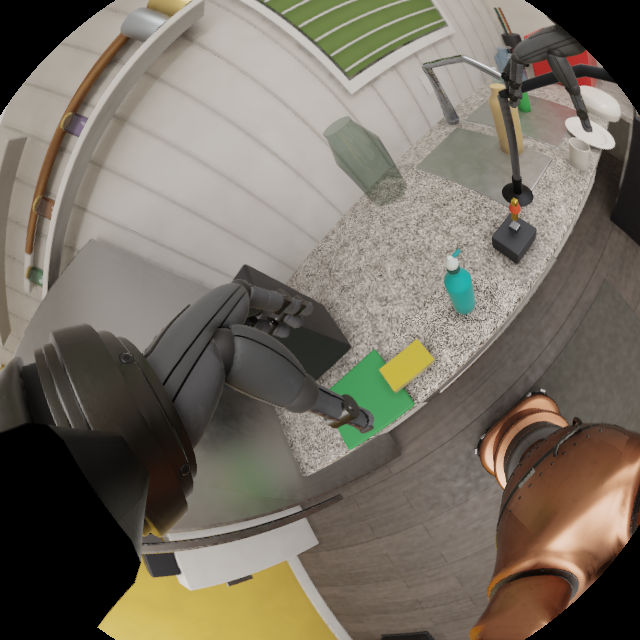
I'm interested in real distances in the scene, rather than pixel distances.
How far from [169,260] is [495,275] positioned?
1.473m

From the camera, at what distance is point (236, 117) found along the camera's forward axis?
0.726 meters

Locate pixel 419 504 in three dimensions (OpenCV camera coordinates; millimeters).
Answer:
(676, 1253, 1094)

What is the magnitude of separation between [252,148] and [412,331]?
1.095 m

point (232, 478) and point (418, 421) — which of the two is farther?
point (418, 421)

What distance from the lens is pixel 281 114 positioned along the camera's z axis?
0.796m

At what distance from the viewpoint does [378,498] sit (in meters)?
1.289

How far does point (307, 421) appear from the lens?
2.598ft

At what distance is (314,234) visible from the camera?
4.536ft

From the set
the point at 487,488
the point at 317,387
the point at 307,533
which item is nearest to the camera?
the point at 317,387

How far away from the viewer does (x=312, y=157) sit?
40.44 inches

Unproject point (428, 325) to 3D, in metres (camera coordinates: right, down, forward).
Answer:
(0.315, 0.016, 0.615)

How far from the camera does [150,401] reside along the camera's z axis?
0.038 metres

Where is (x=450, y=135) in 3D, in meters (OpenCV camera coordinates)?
(0.612, -0.865, 0.700)

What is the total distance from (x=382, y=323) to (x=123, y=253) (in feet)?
4.165

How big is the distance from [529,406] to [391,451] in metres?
0.884

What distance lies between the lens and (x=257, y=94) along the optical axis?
675 mm

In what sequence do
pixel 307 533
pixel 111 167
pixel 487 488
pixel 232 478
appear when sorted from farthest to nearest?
pixel 307 533 → pixel 487 488 → pixel 111 167 → pixel 232 478

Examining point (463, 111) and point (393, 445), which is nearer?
point (463, 111)

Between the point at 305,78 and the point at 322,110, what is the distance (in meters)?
0.212

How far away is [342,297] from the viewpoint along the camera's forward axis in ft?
2.827

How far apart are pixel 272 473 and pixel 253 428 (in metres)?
0.185

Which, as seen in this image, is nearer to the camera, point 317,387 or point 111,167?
point 317,387
